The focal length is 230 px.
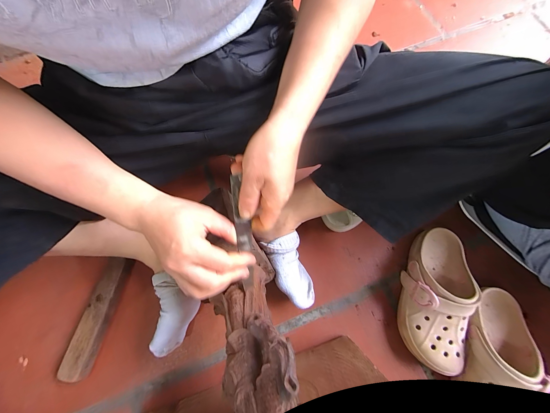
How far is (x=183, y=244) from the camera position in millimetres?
229

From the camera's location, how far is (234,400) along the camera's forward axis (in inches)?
8.69

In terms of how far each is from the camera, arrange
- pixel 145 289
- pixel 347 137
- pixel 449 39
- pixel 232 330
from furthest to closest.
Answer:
pixel 449 39
pixel 145 289
pixel 347 137
pixel 232 330

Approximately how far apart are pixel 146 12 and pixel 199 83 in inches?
3.19

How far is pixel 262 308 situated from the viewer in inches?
10.93

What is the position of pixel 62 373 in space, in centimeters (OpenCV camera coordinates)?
(-36.8, 29.0, 40.4)

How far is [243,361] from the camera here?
0.771ft

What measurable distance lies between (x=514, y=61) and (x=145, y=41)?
355 mm

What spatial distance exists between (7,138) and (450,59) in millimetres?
464

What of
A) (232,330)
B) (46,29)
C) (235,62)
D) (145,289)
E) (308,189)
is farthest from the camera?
(145,289)

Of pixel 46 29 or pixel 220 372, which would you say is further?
pixel 220 372

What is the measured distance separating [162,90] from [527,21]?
3.364 ft

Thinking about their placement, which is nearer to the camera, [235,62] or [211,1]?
[211,1]

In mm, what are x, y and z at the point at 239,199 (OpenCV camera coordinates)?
(-40, -8, 262)

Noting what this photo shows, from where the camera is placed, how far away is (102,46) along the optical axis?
0.174 meters

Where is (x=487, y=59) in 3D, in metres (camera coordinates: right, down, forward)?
(0.229, -0.159, 0.251)

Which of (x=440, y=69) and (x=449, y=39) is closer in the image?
(x=440, y=69)

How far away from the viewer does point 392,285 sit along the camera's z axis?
1.542ft

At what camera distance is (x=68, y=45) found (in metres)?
0.170

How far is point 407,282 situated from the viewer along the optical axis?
16.92 inches

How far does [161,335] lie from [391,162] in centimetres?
44.4

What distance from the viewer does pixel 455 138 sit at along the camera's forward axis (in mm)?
255

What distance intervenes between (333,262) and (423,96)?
0.334 m
